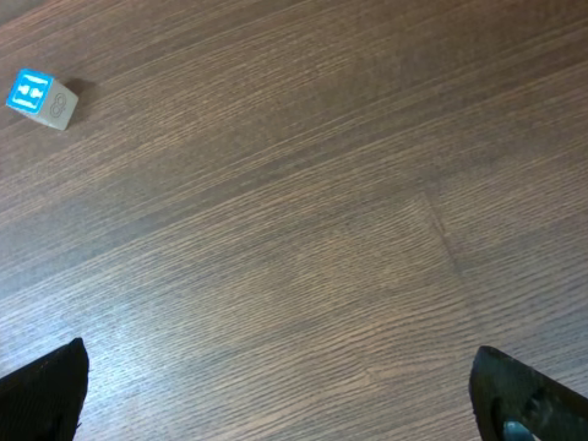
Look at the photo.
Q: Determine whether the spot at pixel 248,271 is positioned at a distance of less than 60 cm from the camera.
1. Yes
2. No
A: 1
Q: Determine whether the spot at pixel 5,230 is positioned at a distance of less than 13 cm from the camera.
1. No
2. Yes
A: 1
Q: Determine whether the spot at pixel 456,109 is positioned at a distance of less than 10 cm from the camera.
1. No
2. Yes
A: 1
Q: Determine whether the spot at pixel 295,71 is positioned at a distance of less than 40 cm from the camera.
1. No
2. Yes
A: 2
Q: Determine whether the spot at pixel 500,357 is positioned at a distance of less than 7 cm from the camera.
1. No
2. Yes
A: 1
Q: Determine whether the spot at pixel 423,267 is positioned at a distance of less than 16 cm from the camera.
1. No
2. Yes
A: 1
